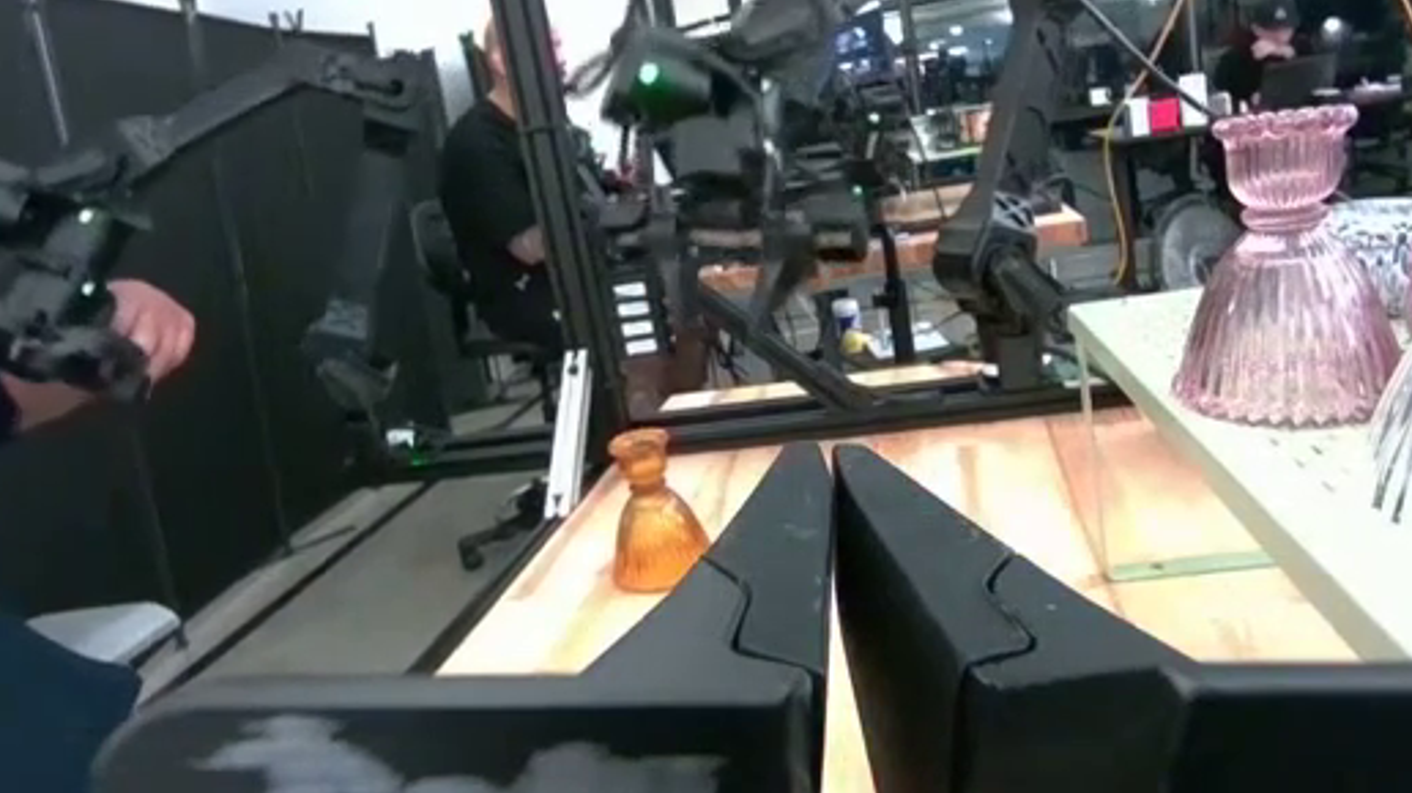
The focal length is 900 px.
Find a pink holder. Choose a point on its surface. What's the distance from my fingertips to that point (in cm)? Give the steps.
Where the fingertips would meet: at (846, 497), depth ≈ 10.9 cm
Pink holder: at (1290, 354), depth ≈ 26.4 cm
Ahead = object depth − fingertip depth = 26.4 − 10.9 = 15.5 cm
Right of the fingertips ≈ 14.7 cm
Down from the fingertips ≈ -1.6 cm
Straight-line distance = √(ahead² + right² + down²) = √(15.5² + 14.7² + (-1.6)²) = 21.4 cm
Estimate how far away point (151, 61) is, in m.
2.54
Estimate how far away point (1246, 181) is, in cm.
28.0
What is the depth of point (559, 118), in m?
0.74
